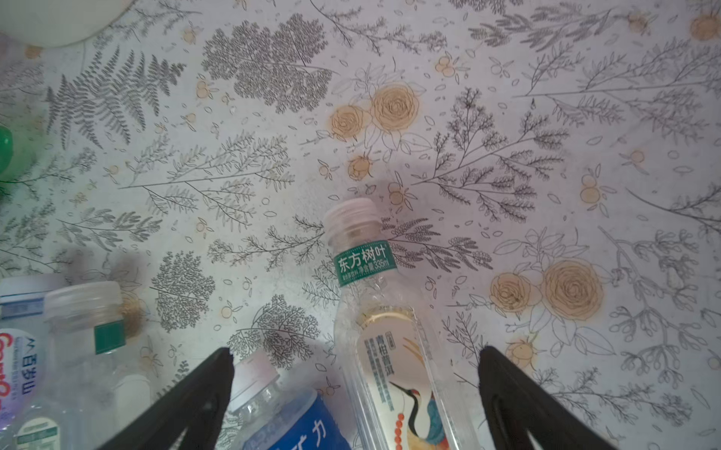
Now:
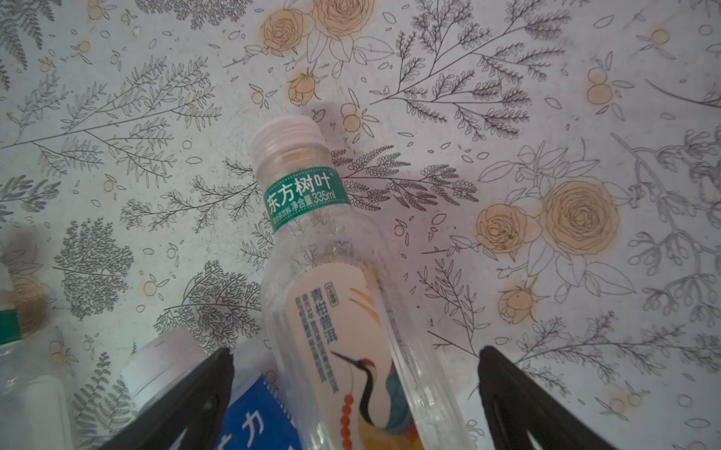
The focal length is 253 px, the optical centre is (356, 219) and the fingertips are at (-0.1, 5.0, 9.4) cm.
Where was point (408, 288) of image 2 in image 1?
[434, 333]
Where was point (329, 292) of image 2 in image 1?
[389, 339]
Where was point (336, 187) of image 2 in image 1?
[389, 256]
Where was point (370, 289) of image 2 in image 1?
[417, 340]
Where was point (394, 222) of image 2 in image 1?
[425, 279]
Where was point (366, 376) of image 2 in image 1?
[414, 401]
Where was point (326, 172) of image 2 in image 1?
[383, 244]
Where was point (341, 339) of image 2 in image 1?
[396, 373]
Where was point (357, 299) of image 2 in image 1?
[408, 346]
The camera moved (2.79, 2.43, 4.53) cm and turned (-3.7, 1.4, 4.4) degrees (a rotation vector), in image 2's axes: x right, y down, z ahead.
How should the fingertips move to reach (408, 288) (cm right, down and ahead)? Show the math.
Match in image 1: (434, 333)
Lens distortion: small
With the camera's turn undone = (434, 333) rotated by (3.7, -1.4, -4.4) degrees = (433, 307)
Disparity in x = 433 - 408 = 25 px
Pixels from centre = 433 - 356 = 77 px
Depth = (focal length * move right - pixels from centre * move ahead) / disparity = (253 * 2.79 - 77 * 4.53) / 25 = (705.87 - 348.81) / 25 = 357.06 / 25 = 14.3 cm
Right of the camera ≈ 3.0 cm
Down from the camera ≈ 3.7 cm
Offset = (right, down, depth) - fingertips = (3.0, 3.7, 14.3) - (-0.1, 5.0, 9.4) = (3.1, -1.3, 4.9) cm
Between the fingers? no
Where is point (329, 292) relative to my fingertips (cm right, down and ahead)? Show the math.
Match in image 1: (389, 339)
Lens distortion: small
With the camera's turn undone = (389, 339) rotated by (3.7, -1.4, -4.4) degrees = (390, 317)
Disparity in x = 390 - 329 = 61 px
Pixels from centre = 390 - 356 = 34 px
Depth = (focal length * move right - pixels from centre * move ahead) / disparity = (253 * 2.79 - 34 * 4.53) / 61 = (705.87 - 154.02) / 61 = 551.85 / 61 = 9.0 cm
Right of the camera = (x - centre x) * depth / focal length = (329 - 356) * 9.0 / 253 = -1.0 cm
Down from the camera = (y - centre y) * depth / focal length = (292 - 219) * 9.0 / 253 = 2.6 cm
Offset = (right, down, depth) - fingertips = (-1.0, 2.6, 9.0) - (-0.1, 5.0, 9.4) = (-0.9, -2.4, -0.4) cm
Between the fingers? no
